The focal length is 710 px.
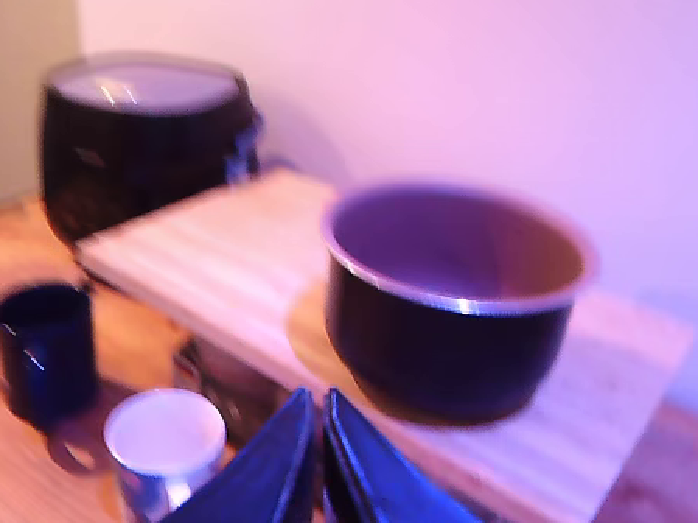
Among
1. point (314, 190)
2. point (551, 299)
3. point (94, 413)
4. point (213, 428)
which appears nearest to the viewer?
point (551, 299)

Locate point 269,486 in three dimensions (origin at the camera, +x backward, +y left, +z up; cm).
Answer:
(-9.3, 1.0, -3.0)

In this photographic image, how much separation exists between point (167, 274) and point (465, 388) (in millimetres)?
272

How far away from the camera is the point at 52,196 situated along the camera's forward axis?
79.4 cm

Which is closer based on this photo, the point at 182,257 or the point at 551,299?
the point at 551,299

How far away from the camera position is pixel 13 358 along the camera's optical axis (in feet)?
1.905

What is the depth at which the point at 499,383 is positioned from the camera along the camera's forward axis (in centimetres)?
44.1

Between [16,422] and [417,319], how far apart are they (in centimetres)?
40.0

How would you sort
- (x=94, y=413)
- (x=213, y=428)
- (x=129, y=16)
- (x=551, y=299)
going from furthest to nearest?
(x=129, y=16)
(x=94, y=413)
(x=213, y=428)
(x=551, y=299)

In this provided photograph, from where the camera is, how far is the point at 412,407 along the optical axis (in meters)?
0.463

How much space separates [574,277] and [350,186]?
0.455 meters

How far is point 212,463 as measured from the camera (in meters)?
0.500

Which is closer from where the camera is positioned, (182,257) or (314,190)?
(182,257)

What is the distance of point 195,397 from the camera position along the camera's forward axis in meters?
0.535

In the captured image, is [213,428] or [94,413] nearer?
[213,428]

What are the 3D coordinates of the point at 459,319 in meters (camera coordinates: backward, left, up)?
(-0.408, -0.063, -0.033)

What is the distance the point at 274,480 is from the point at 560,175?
676mm

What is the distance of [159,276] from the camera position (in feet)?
1.895

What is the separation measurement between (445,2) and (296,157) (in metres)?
0.283

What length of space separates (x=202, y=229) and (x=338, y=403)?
0.558 meters

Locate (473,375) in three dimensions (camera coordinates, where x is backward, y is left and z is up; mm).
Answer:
(-433, -75, -69)

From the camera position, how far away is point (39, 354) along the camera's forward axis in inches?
22.60

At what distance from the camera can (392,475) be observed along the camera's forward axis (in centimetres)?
9.7
